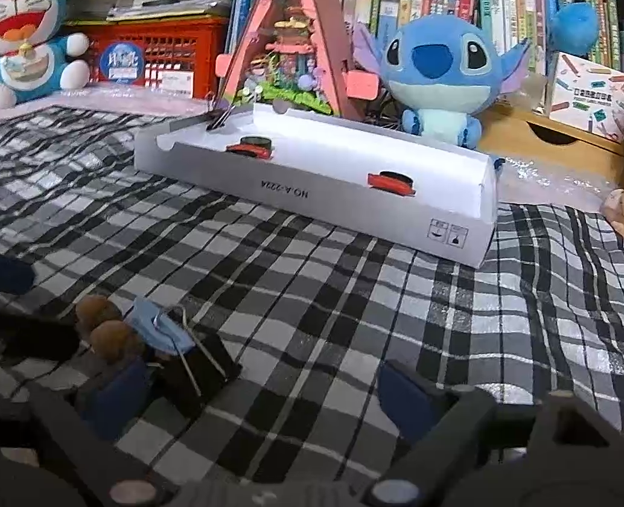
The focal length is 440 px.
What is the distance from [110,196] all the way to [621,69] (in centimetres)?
68.6

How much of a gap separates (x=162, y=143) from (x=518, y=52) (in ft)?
1.44

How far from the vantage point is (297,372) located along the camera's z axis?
0.636ft

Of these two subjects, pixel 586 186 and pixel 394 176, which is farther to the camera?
pixel 586 186

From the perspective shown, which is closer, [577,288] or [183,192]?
[577,288]

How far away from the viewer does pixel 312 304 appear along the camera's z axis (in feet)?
0.78

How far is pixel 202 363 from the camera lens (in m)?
0.18

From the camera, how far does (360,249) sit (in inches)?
11.71

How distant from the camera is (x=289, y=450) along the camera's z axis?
0.16m

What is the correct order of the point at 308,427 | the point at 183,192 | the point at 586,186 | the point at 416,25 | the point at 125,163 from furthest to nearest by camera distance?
1. the point at 586,186
2. the point at 416,25
3. the point at 125,163
4. the point at 183,192
5. the point at 308,427

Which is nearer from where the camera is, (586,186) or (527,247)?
(527,247)

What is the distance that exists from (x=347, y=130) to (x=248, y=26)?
18.2 cm

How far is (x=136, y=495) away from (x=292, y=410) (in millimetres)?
127

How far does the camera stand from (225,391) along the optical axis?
178 mm

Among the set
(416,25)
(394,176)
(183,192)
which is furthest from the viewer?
(416,25)

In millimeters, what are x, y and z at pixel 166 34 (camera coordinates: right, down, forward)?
(-227, -354, 636)

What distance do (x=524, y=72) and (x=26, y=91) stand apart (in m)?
0.76

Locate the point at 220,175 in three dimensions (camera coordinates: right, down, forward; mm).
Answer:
(-71, -61, 343)

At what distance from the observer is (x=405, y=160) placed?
0.48 metres

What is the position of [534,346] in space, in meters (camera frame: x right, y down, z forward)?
(0.122, 0.049, 0.219)

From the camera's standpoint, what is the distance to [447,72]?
455 mm

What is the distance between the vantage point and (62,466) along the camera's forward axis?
60 millimetres

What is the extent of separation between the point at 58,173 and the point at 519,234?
399 mm
